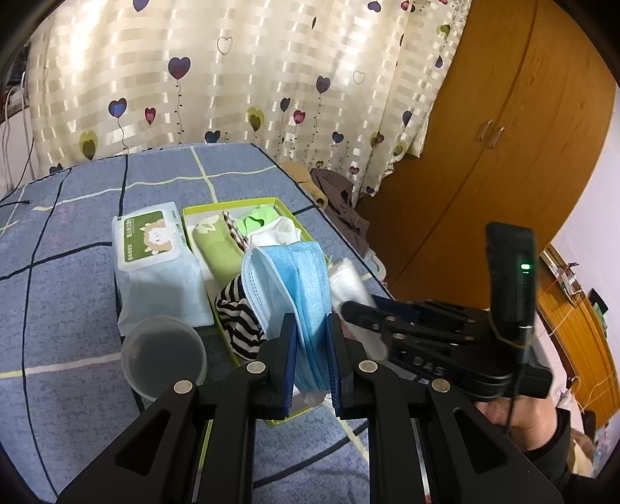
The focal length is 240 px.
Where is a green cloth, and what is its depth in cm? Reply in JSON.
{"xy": [220, 251], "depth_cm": 26.3}
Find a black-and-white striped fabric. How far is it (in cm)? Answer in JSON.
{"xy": [240, 322], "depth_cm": 18.6}
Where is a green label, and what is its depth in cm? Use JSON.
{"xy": [147, 237], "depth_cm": 19.3}
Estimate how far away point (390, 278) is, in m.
1.134
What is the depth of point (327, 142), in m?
0.844
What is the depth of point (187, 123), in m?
0.511
